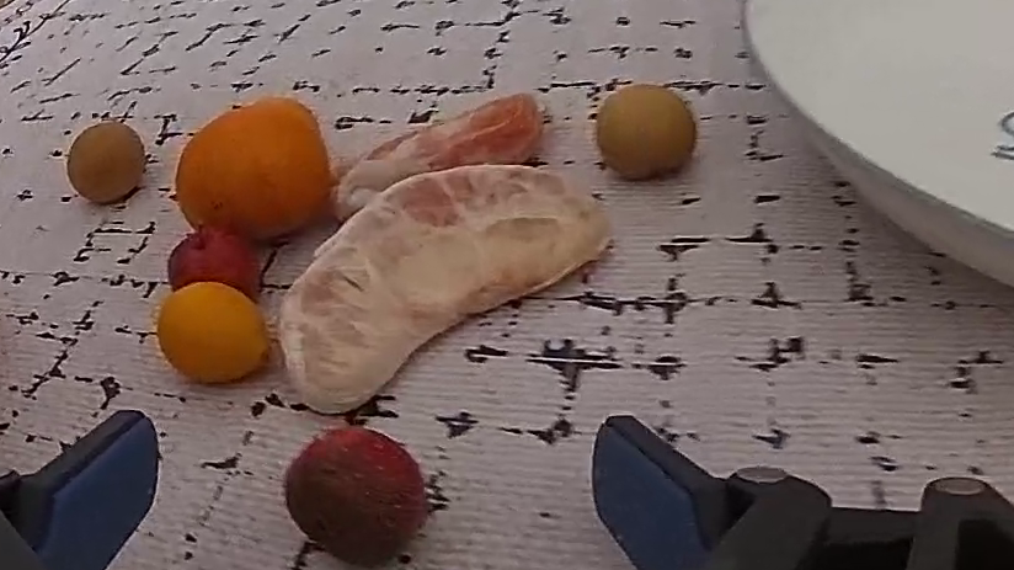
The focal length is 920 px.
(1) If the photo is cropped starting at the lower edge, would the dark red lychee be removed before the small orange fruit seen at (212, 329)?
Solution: Yes.
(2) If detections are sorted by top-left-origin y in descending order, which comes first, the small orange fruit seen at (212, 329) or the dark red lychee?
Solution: The dark red lychee.
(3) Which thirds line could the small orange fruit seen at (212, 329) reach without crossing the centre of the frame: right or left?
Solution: Left.
